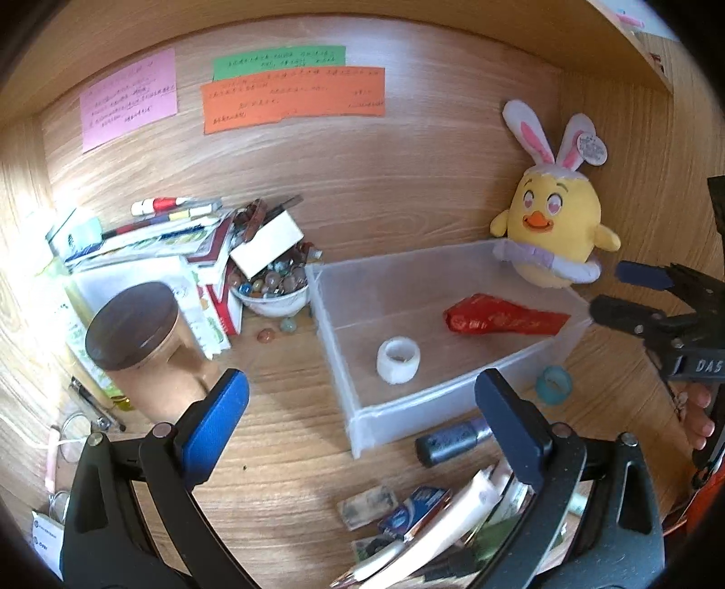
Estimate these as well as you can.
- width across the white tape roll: 3.7 cm.
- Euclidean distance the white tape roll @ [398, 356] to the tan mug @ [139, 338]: 21.3 cm.
